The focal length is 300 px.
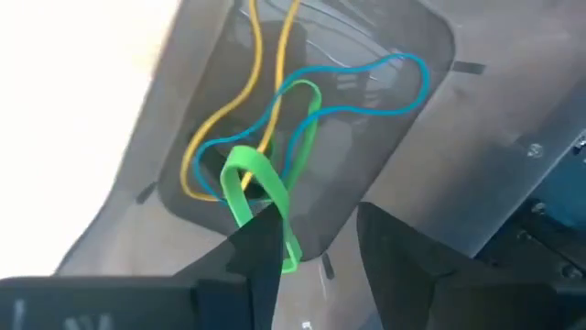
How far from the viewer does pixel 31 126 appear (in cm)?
16.5

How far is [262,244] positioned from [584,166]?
199 mm

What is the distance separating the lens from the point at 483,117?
174 millimetres

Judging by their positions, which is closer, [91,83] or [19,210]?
[91,83]

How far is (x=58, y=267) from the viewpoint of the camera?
0.202 meters

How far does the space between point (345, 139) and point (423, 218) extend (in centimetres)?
7.9

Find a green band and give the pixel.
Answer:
[261, 206]

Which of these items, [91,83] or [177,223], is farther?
[177,223]

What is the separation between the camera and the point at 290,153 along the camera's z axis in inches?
6.96

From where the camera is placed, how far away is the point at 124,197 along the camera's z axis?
0.184 meters

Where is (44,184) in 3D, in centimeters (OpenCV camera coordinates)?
(-15.1, 1.4, 17.9)

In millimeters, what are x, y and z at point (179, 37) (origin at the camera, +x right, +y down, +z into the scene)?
(-58, -64, 152)

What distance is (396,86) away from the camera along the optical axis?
16.5 centimetres

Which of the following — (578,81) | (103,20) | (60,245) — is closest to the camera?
(103,20)

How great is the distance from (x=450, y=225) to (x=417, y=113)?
0.083 m

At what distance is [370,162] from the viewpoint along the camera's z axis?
182mm

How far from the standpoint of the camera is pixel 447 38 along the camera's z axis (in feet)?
0.515

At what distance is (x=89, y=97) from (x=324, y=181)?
0.141 meters
